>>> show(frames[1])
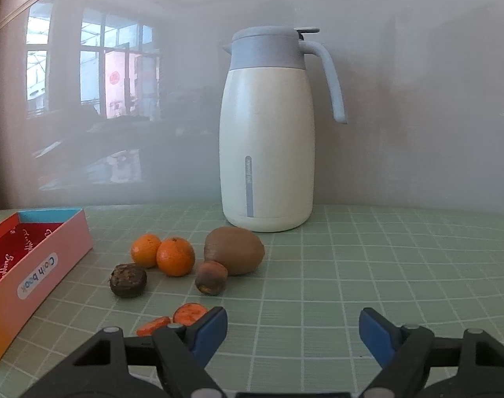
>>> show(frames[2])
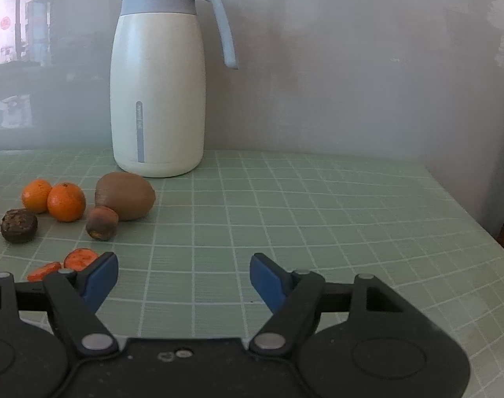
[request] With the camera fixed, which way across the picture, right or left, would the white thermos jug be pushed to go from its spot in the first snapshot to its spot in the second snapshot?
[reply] Left
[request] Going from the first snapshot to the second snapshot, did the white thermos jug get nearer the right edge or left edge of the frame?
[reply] Left edge
